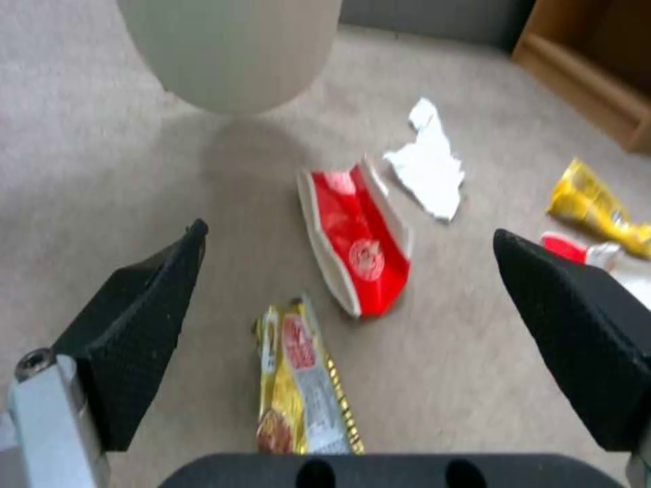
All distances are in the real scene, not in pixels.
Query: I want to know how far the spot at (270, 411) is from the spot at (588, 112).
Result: It's about 41.2 inches.
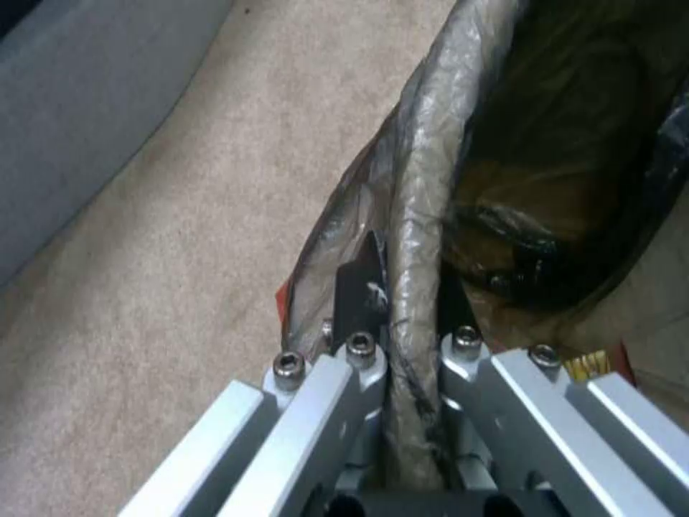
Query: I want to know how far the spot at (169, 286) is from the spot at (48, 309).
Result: It's about 6.0 inches.
